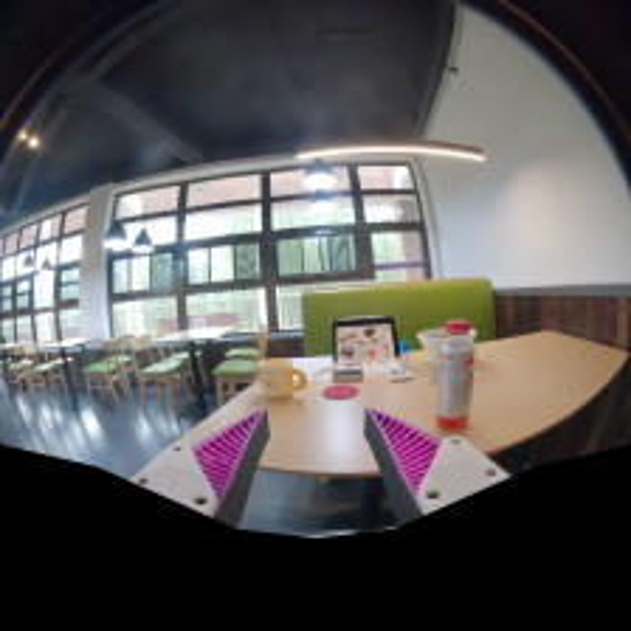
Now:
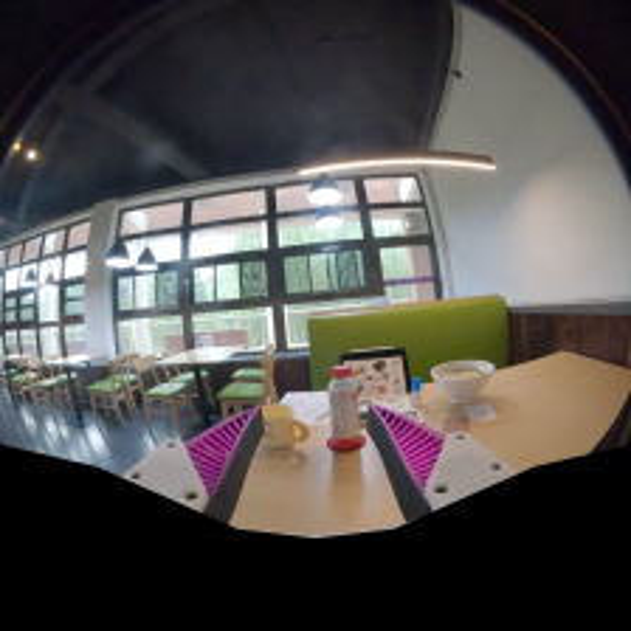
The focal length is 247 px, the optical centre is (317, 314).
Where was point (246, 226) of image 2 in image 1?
[241, 210]
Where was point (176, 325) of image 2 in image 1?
[169, 308]
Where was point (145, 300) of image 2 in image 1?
[139, 282]
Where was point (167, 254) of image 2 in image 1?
[162, 237]
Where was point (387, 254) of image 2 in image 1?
[378, 240]
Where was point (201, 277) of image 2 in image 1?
[195, 260]
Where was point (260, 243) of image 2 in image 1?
[254, 226]
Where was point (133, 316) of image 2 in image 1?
[128, 299]
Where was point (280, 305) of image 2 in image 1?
[272, 287]
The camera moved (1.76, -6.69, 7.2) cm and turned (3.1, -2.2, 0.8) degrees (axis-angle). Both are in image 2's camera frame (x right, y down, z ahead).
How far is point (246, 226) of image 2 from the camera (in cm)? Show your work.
Same point in image 1: (241, 210)
Lens distortion: too large to triangulate
Depth by eye ≈ 338.1 cm
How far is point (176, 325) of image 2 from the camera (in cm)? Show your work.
Same point in image 1: (169, 308)
Lens distortion: too large to triangulate
Depth by eye ≈ 328.1 cm
